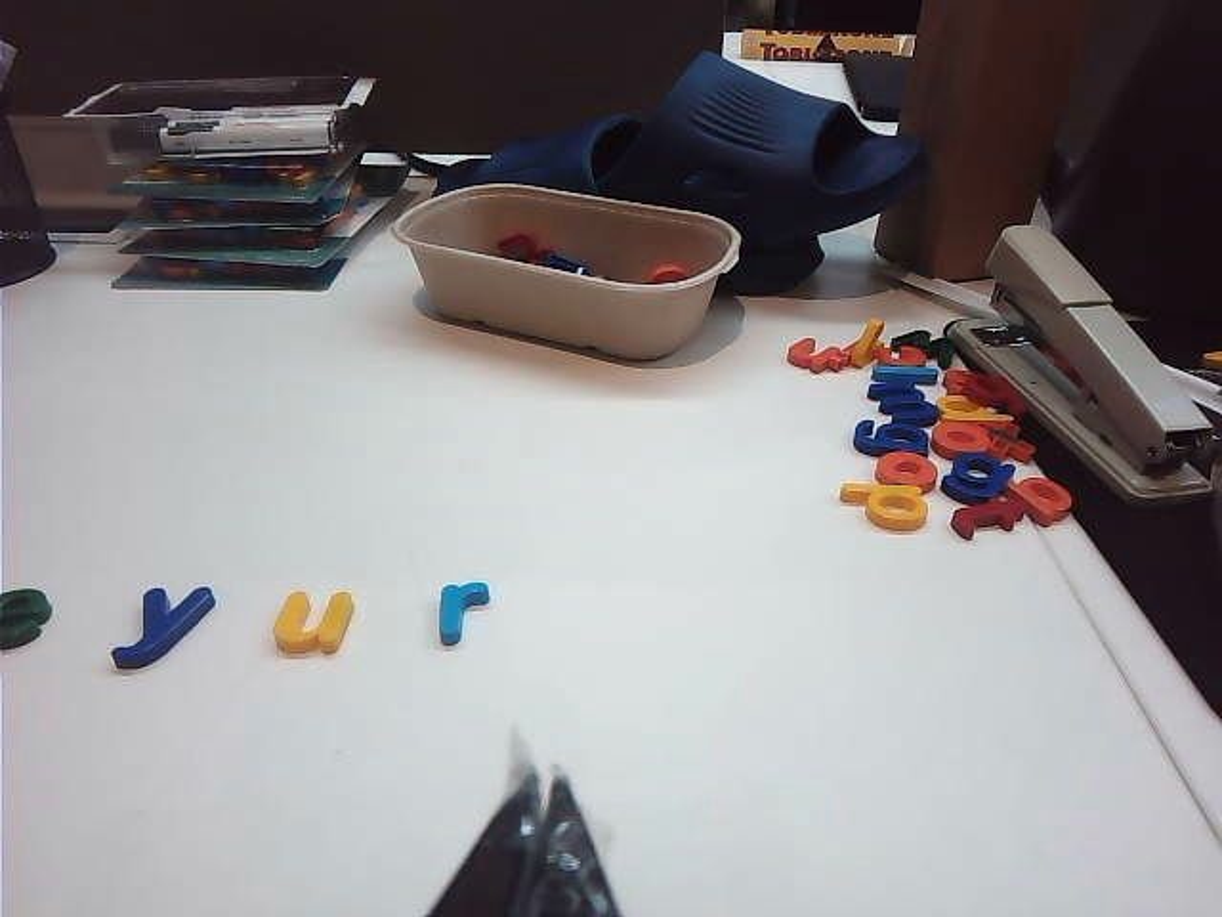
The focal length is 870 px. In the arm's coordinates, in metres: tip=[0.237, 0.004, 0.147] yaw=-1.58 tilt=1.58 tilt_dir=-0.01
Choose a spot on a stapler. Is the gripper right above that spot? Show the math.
Stapler: pixel (1098, 365)
Spot straight below the gripper: below the image
Error right in the image ≈ 0.208 m
Error up in the image ≈ 0.281 m
Image right, in the arm's axes = (cos(yaw), sin(yaw)) = (cos(-1.58), sin(-1.58)) = (-0.009, -1.000)
Image up, in the arm's axes = (-sin(yaw), cos(yaw)) = (1.000, -0.009)
Move = error right * image right + error up * image up = 0.208 * (-0.009, -1.000) + 0.281 * (1.000, -0.009) = (0.279, -0.211) m
New position = tip + move = (0.237, 0.004) + (0.279, -0.211) = (0.516, -0.207) m
Length of the move = sqrt(0.279^2 + (-0.211)^2) = 0.350 m
Lined up (within 0.02 m)? 0.350 >= 0.02, so no
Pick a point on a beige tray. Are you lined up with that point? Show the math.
Beige tray: pixel (575, 287)
Spot straight below the gripper: below the image
Error right in the image ≈ -0.020 m
Error up in the image ≈ 0.347 m
Image right, in the arm's axes = (cos(yaw), sin(yaw)) = (cos(-1.58), sin(-1.58)) = (-0.009, -1.000)
Image up, in the arm's axes = (-sin(yaw), cos(yaw)) = (1.000, -0.009)
Move = error right * image right + error up * image up = -0.020 * (-0.009, -1.000) + 0.347 * (1.000, -0.009) = (0.347, 0.017) m
New position = tip + move = (0.237, 0.004) + (0.347, 0.017) = (0.584, 0.021) m
Length of the move = sqrt(0.347^2 + 0.017^2) = 0.347 m
Lined up (within 0.02 m)? 0.347 >= 0.02, so no
